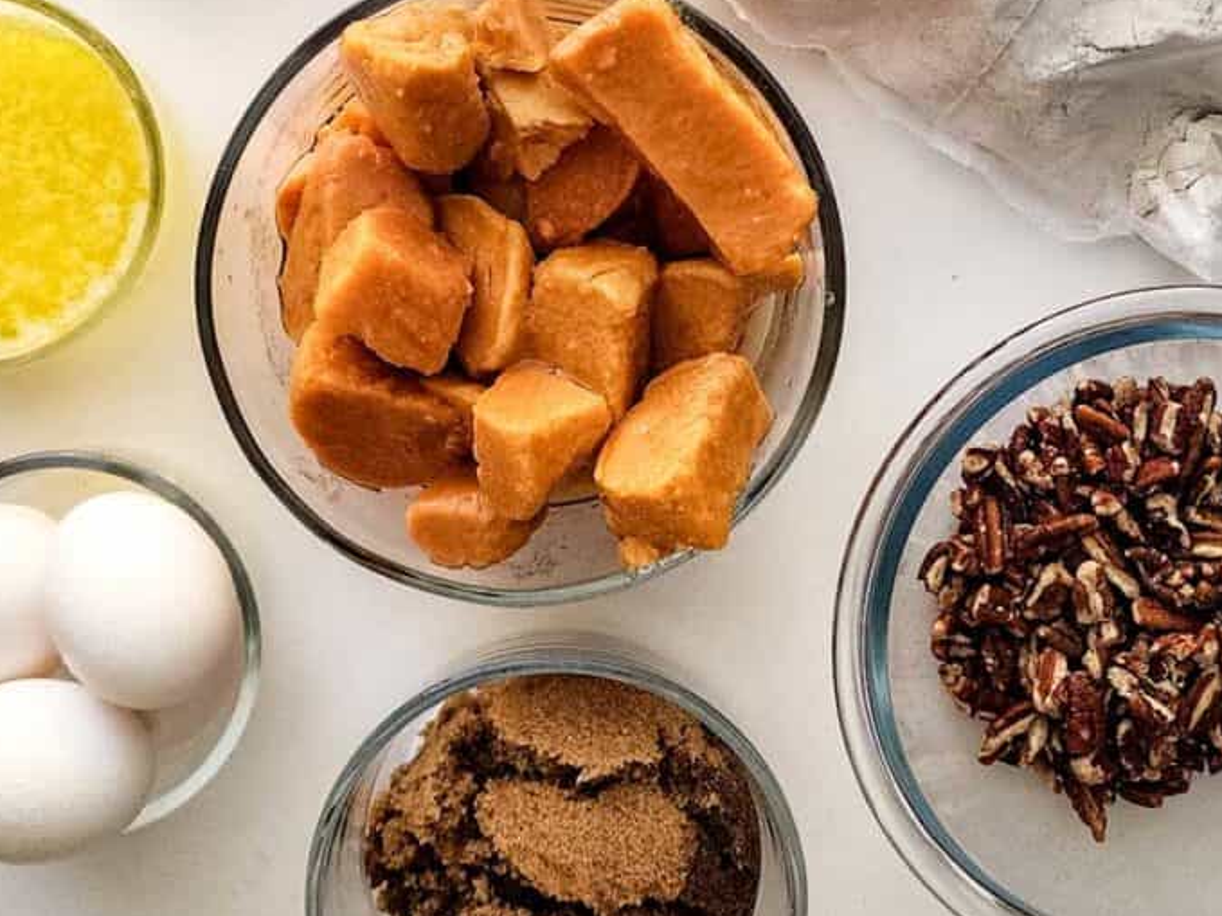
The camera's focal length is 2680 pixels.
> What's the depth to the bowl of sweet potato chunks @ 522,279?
587 millimetres.
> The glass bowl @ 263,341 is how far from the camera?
637 millimetres.
